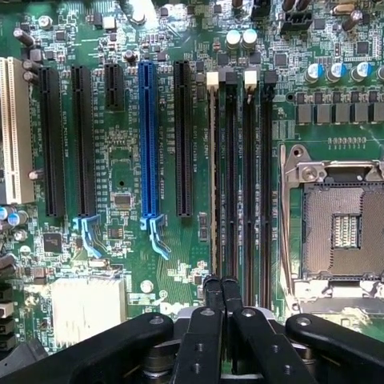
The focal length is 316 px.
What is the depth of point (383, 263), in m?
0.185
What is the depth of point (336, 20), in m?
0.178
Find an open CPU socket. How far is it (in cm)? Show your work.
Pixel: (345, 228)
Edge pixels: (345, 278), (348, 183)
Apparent size = √((348 - 345)² + (278 - 183)²) = 95 px
True size ≈ 5.7 cm
Distance = focal length · true size / apparent size = 316 · 5.7 / 95 = 19.0 cm
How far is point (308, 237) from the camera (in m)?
0.187
